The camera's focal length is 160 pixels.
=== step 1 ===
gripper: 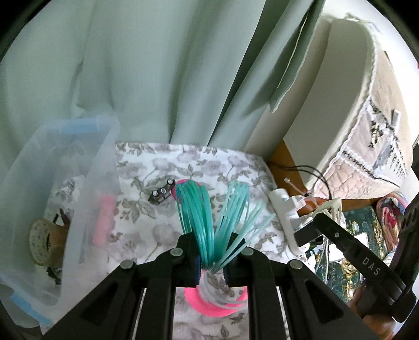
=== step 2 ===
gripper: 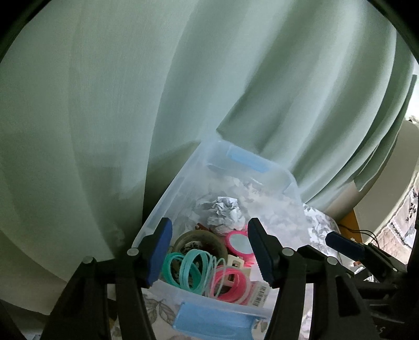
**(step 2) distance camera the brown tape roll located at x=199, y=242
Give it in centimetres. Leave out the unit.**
25.4

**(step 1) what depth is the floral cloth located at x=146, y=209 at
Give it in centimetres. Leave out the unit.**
31.3

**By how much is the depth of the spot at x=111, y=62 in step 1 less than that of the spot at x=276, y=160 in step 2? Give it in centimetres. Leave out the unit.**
22.9

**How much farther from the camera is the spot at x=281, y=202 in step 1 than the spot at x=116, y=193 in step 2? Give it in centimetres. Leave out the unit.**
13.3

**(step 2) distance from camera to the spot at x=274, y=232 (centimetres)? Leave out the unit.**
40.1

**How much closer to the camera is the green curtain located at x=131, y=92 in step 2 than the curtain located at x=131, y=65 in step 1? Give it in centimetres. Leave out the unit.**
7.1

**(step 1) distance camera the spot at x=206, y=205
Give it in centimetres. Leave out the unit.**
9.8

